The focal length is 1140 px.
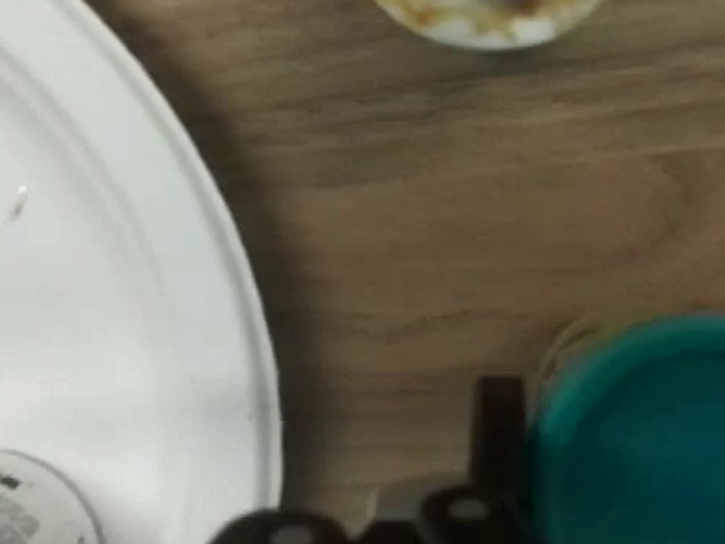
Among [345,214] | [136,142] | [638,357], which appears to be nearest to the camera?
[638,357]

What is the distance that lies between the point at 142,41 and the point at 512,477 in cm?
12.8

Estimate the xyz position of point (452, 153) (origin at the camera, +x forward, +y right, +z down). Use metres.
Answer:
(0.223, 0.018, -0.023)

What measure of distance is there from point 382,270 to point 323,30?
48 millimetres

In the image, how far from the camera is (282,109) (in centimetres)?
22.5

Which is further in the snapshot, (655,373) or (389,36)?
(389,36)

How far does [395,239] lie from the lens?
0.228 metres

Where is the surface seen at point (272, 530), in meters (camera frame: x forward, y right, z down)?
(0.117, -0.009, 0.026)

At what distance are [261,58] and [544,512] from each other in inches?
4.36

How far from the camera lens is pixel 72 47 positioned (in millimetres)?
205

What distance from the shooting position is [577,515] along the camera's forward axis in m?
0.156

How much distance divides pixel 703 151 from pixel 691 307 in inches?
1.24

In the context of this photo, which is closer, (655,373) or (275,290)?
(655,373)

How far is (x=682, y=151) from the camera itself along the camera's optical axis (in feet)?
0.718

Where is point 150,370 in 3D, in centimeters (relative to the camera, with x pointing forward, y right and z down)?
(23.4, -4.2, 2.0)

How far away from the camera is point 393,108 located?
8.76 inches

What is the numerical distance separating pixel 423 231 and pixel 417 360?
27 millimetres

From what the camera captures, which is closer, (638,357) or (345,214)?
(638,357)

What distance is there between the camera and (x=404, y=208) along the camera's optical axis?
22.7cm

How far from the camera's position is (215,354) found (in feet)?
0.709

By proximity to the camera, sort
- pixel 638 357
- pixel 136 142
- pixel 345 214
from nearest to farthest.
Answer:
pixel 638 357 < pixel 136 142 < pixel 345 214

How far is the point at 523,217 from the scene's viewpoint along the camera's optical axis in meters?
0.225
